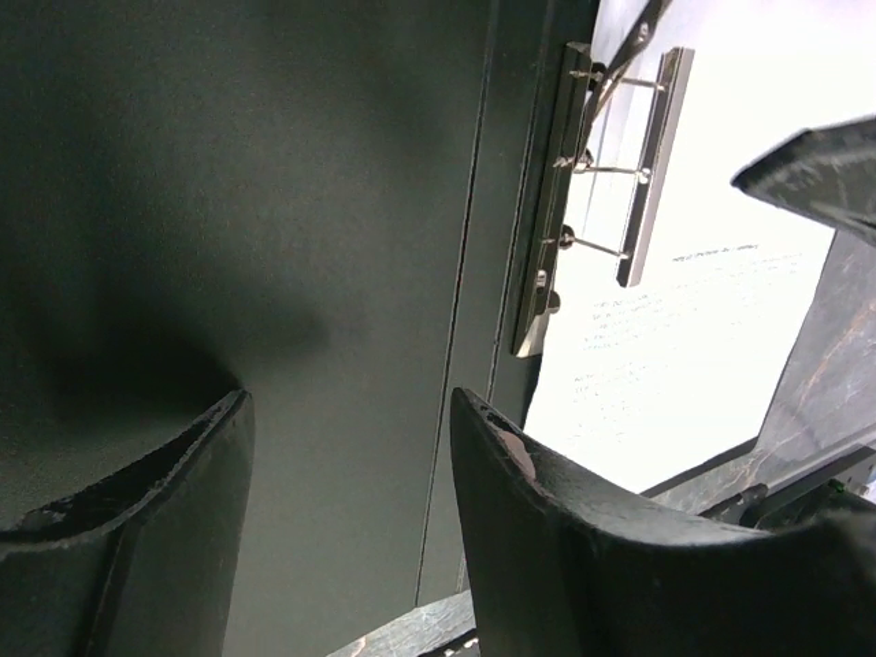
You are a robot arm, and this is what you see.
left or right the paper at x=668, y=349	right
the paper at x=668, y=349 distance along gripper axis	8 centimeters
